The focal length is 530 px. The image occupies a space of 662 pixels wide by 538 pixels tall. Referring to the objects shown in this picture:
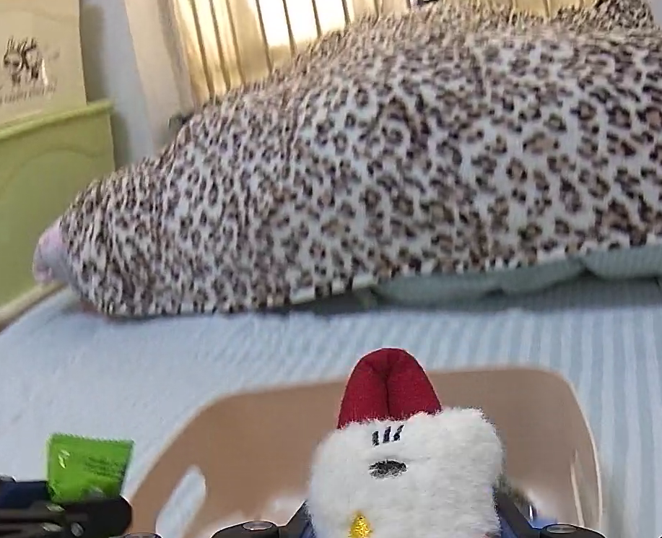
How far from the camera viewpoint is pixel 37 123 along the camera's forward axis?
4.280ft

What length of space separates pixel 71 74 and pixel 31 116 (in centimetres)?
22.9

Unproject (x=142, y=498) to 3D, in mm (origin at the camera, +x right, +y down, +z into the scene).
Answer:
(-139, 155, 344)

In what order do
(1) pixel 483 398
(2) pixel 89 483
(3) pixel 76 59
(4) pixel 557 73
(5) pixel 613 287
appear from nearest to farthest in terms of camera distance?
(2) pixel 89 483 → (1) pixel 483 398 → (4) pixel 557 73 → (5) pixel 613 287 → (3) pixel 76 59

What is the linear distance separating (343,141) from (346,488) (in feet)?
2.211

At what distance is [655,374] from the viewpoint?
0.488 meters

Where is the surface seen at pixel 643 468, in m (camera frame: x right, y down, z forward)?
(0.260, 0.159, 0.373)

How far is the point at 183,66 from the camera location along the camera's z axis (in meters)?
1.777

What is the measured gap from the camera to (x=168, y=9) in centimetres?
170.2

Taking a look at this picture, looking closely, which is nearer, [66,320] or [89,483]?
[89,483]

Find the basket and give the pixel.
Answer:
[580, 446]

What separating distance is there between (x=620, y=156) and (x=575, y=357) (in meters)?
0.255

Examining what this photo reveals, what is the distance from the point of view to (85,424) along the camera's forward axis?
670mm

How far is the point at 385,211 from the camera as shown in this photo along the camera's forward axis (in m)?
0.723

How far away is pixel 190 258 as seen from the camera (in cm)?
90.2

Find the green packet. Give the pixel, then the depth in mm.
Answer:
[87, 471], 219 mm

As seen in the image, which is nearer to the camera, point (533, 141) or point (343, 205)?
point (533, 141)

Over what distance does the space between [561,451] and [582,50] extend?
560 mm

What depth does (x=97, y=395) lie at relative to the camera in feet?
2.449
